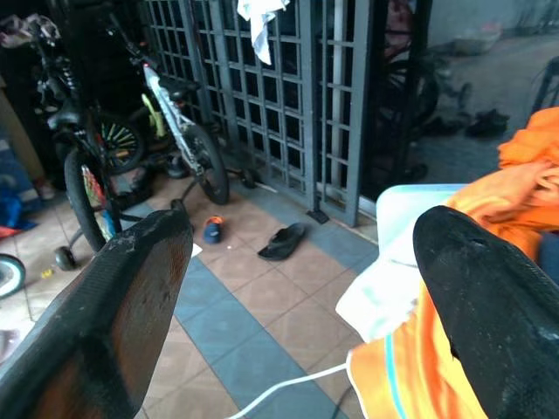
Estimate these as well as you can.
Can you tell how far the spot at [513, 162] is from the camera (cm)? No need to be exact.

39cm

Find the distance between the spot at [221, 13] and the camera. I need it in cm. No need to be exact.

145cm

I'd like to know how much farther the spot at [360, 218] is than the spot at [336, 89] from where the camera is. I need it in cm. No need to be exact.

23cm

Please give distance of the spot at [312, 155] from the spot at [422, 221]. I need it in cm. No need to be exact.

125cm

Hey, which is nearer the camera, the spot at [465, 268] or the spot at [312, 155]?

the spot at [465, 268]

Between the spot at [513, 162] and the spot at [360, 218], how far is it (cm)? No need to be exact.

104cm

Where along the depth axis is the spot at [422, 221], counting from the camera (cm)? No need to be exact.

10cm

